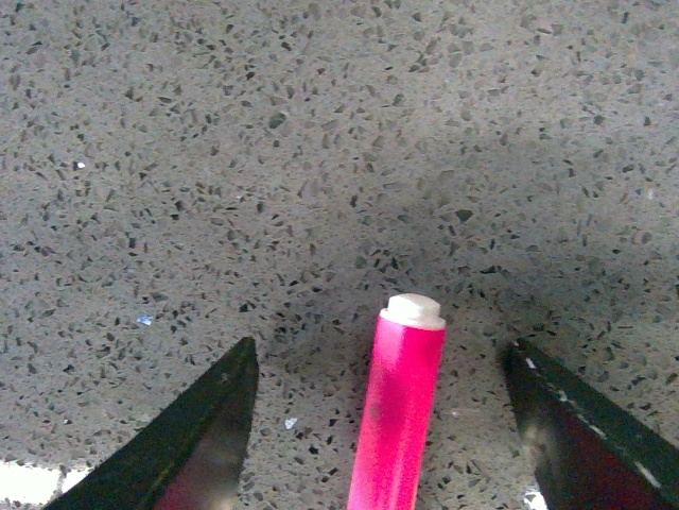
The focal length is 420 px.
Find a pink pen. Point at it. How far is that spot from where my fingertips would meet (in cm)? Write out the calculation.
Where the fingertips would meet: pixel (373, 355), depth ≈ 10.0 cm
Pink pen: pixel (411, 328), depth ≈ 9.1 cm
Ahead = object depth − fingertip depth = 9.1 − 10.0 = -0.9 cm
Right of the fingertips ≈ 0.7 cm
Down from the fingertips ≈ -0.8 cm
Distance = √(ahead² + right² + down²) = √((-0.9)² + 0.7² + (-0.8)²) = 1.4 cm
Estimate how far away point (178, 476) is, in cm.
6.4
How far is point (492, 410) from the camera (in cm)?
10.0
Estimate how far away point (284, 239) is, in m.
0.10
